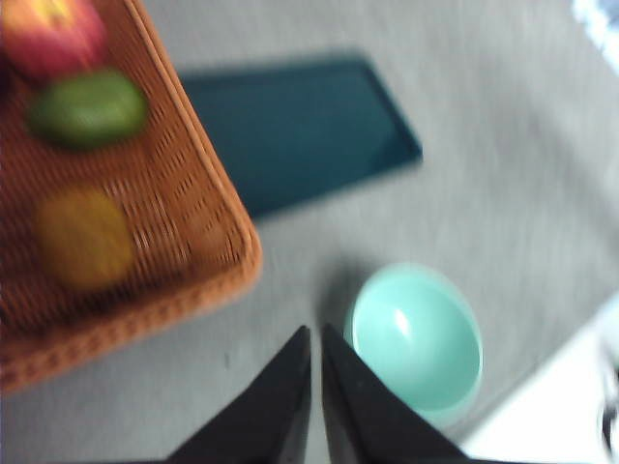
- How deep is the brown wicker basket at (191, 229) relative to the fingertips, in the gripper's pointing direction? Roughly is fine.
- 22 cm
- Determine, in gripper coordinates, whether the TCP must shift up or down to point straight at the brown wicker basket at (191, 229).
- down
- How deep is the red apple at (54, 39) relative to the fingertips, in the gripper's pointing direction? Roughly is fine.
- 23 cm
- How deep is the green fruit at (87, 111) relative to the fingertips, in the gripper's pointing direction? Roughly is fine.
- 21 cm
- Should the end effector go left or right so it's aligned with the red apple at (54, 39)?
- left
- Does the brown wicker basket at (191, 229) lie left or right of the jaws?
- left
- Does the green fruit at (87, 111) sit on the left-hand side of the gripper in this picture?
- yes
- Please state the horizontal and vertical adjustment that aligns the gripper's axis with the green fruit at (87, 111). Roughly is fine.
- 16 cm left / 4 cm up
